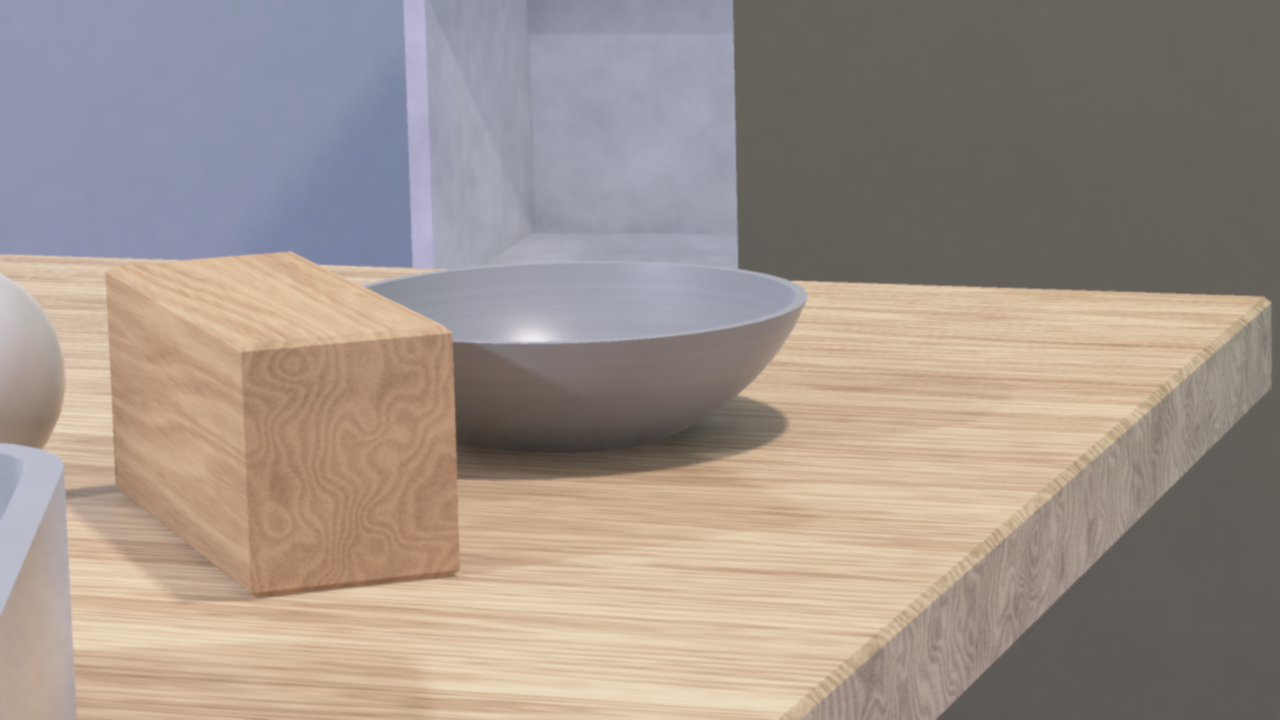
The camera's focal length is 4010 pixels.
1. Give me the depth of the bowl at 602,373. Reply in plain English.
Roughly 965 millimeters.
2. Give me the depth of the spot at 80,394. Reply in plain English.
Roughly 1089 millimeters.
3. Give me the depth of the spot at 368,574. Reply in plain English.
Roughly 863 millimeters.
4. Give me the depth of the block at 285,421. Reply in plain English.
Roughly 850 millimeters.
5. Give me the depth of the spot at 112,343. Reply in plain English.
Roughly 953 millimeters.
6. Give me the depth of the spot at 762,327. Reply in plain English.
Roughly 984 millimeters.
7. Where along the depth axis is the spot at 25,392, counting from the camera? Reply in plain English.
The spot at 25,392 sits about 942 millimeters away.
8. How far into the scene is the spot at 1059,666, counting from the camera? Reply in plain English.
Roughly 2056 millimeters.
